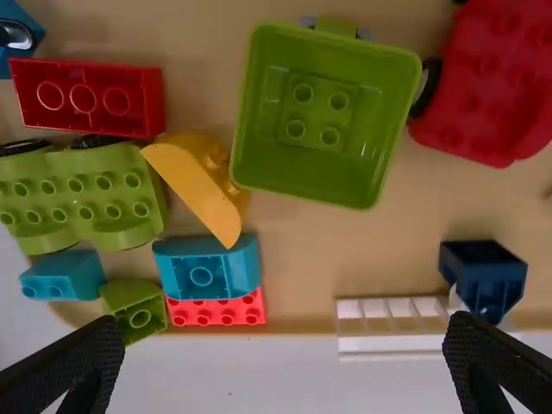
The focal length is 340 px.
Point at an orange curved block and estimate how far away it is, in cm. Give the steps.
Location: (203, 185)
Edges: (169, 136), (243, 220)
Span in the image = sqrt((243 - 169)^2 + (220 - 136)^2) = 112 px
Actual span: about 5.4 cm
Depth = focal length * actual span / span in the image = 340 * 5.4 / 112 = 16.4 cm
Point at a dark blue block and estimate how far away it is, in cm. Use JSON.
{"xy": [483, 276], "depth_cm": 17.1}
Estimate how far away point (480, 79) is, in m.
0.141
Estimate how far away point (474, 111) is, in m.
0.148
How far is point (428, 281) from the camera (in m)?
0.212
